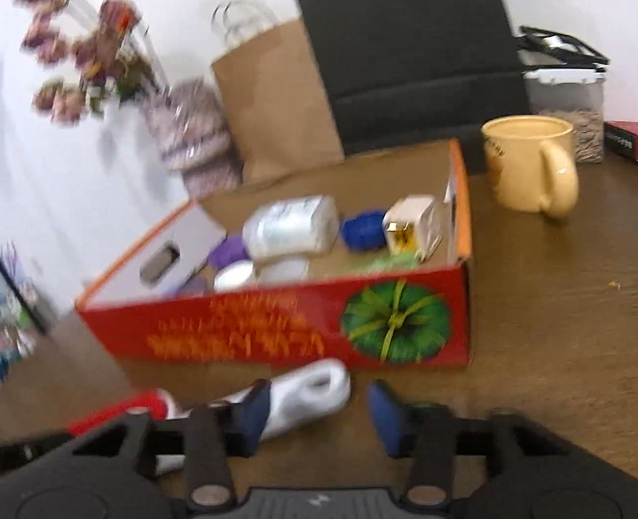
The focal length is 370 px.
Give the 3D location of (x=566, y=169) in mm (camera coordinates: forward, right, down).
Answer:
(241, 197, -78)

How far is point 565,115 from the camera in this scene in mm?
352

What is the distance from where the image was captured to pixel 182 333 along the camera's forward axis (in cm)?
24.3

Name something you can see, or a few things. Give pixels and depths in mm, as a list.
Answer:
- small white carton [414,229]: 280 mm
- cream mug [528,162]: 285 mm
- box [299,324]: 204 mm
- white bottle [290,227]: 346 mm

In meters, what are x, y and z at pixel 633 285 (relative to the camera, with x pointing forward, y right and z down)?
(0.187, 0.221, 0.011)

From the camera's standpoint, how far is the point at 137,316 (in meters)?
0.25

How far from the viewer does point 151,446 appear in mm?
72

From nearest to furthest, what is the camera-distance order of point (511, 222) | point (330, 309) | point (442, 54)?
point (330, 309), point (511, 222), point (442, 54)

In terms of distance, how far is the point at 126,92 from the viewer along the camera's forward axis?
53.9 cm

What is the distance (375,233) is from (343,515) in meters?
0.28

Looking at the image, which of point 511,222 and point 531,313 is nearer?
point 531,313

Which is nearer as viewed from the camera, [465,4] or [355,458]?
[355,458]

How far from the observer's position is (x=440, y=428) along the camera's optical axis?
0.253 ft

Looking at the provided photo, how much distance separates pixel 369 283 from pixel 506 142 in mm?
224

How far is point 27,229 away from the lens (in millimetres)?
1198

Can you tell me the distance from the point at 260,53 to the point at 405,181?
1.071 ft

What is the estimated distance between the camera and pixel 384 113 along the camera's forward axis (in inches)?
17.33

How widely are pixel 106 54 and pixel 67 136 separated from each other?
1.805 feet
